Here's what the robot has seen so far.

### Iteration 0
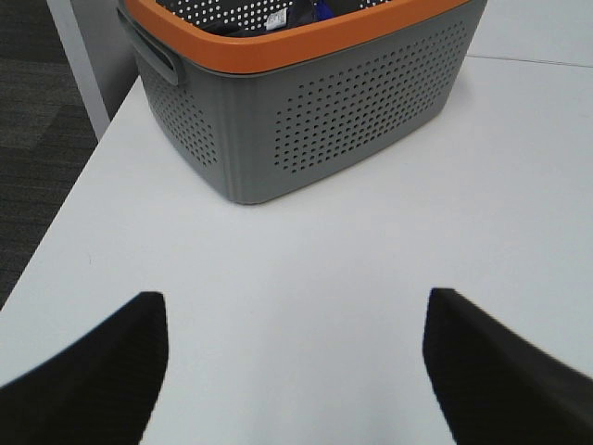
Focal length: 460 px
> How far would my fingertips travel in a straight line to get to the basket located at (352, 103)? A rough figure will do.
about 35 cm

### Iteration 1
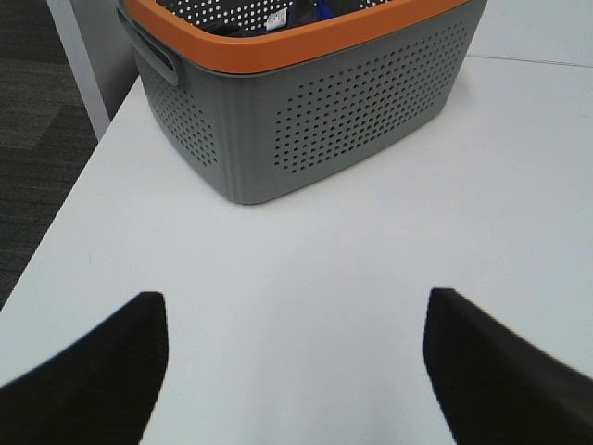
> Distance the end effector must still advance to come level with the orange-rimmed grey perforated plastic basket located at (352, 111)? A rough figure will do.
about 35 cm
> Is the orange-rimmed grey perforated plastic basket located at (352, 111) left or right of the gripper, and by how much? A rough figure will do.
6 cm to the right

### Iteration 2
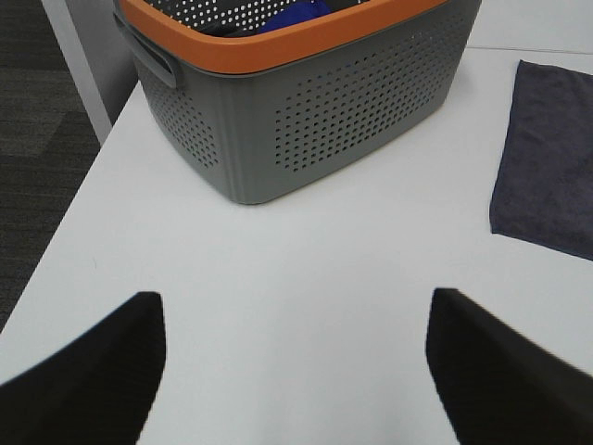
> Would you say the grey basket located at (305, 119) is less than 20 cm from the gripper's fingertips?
nope
